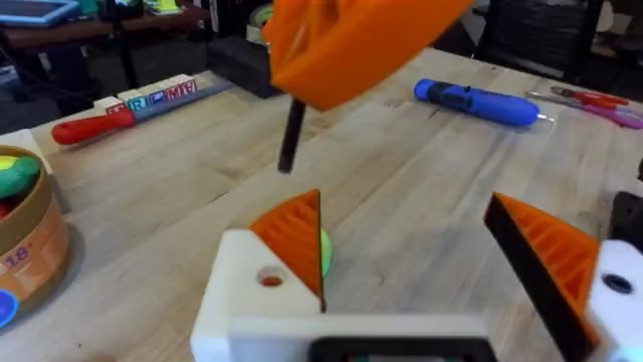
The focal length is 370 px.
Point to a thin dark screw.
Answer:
(289,136)

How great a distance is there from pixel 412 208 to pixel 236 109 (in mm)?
341

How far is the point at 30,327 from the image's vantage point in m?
0.29

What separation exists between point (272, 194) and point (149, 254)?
0.490ft

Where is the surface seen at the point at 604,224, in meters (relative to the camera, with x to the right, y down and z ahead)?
(0.339, 0.047, 0.434)

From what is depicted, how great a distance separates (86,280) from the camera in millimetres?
331

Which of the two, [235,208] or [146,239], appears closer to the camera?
[146,239]

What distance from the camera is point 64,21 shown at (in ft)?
4.09

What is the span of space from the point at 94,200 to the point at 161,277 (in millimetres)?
149

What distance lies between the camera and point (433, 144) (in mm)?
556

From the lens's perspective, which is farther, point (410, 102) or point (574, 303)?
point (410, 102)

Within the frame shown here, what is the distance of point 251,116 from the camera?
595mm

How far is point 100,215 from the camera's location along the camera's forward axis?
397 mm

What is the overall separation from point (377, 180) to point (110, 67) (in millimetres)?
3010

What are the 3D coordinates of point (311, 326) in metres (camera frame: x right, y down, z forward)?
(-0.002, 0.051, 0.131)

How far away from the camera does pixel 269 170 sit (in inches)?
18.89

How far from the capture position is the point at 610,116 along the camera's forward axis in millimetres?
657

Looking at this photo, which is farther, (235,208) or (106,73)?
(106,73)
